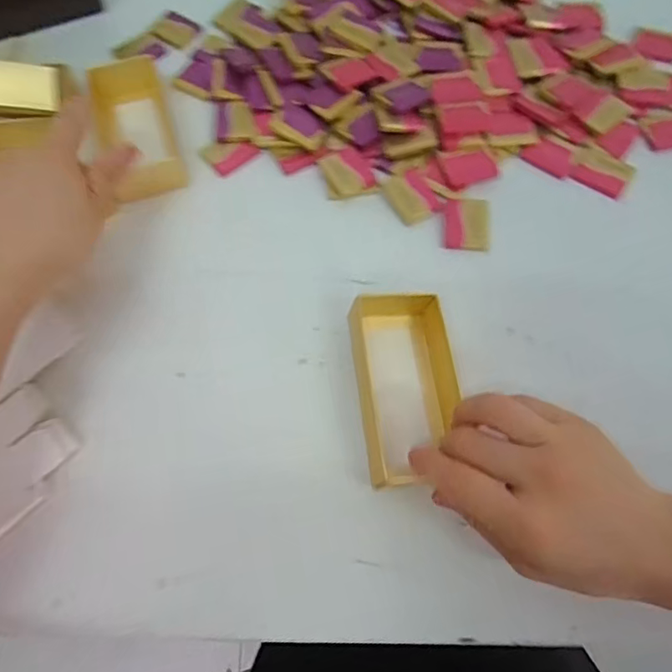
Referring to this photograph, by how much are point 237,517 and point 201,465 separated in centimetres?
3.9

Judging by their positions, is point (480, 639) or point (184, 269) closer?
point (480, 639)

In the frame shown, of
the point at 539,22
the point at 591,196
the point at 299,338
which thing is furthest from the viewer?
the point at 539,22

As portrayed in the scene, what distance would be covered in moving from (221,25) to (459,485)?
44.4cm

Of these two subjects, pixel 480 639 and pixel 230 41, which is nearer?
pixel 480 639

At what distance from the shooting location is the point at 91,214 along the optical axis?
317mm

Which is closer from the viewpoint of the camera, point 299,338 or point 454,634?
point 454,634

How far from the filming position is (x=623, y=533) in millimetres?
246

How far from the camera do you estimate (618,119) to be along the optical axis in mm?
419

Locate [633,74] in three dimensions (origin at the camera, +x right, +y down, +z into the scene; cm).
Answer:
(24.4, -21.5, 43.2)

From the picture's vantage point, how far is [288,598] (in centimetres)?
30.2

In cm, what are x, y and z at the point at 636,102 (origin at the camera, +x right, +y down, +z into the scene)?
(24.5, -19.0, 42.8)

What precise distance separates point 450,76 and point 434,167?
0.09 m

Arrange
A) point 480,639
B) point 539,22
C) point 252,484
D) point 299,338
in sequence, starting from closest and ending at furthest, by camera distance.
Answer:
point 480,639, point 252,484, point 299,338, point 539,22

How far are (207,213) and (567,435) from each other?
0.953ft

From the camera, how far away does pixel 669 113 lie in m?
0.42

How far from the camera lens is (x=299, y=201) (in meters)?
0.40

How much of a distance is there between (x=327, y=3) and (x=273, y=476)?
404 millimetres

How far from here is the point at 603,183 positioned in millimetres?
400

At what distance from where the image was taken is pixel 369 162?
1.338ft

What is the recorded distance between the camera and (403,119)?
0.41m

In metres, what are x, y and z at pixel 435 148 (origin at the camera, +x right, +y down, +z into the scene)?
(0.077, -0.144, 0.404)

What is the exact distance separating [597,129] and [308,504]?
0.36m
